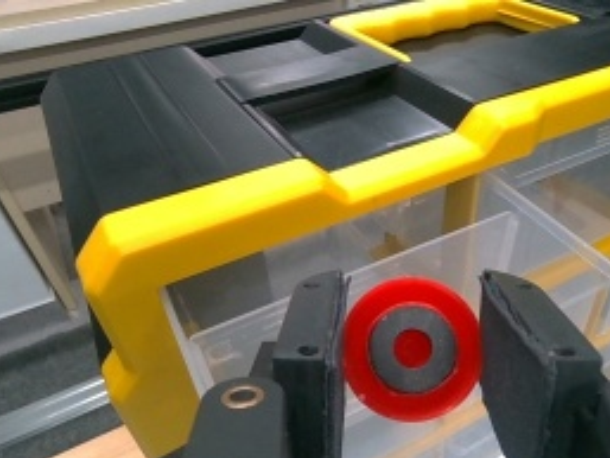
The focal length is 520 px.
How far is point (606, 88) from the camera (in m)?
0.199
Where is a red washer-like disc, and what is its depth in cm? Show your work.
Pixel: (409, 290)
Opposite edges: (411, 278), (411, 421)
Size in pixels = 421 − 278 = 143 px
Physical size ≈ 2.5 cm
Depth = focal length × physical size ÷ size in pixels = 520 × 2.5 ÷ 143 = 9.1 cm
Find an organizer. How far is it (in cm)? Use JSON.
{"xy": [286, 150], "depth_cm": 16.4}
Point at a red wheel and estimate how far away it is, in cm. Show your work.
Pixel: (411, 338)
Opposite edges: (411, 278), (411, 421)
Size in pixels = 421 − 278 = 143 px
Physical size ≈ 2.5 cm
Depth = focal length × physical size ÷ size in pixels = 520 × 2.5 ÷ 143 = 9.1 cm
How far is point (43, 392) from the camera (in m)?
1.269
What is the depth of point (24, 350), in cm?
136.7
